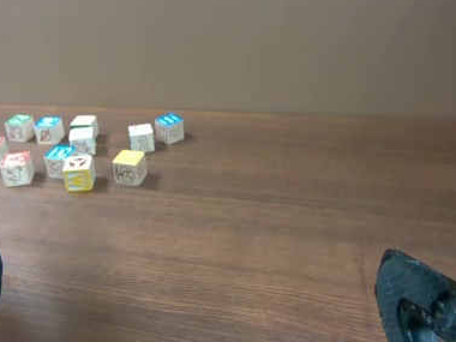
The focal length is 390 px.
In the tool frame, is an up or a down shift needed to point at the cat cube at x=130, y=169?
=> down
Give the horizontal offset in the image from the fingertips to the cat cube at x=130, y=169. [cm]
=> left 7.0 cm
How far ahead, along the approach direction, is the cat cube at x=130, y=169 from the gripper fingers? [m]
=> 0.314 m
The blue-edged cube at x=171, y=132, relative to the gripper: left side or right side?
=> left
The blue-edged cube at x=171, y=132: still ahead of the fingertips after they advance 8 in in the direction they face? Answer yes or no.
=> yes
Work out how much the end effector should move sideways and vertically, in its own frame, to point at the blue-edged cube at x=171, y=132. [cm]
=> left 2.8 cm, then down 16.1 cm
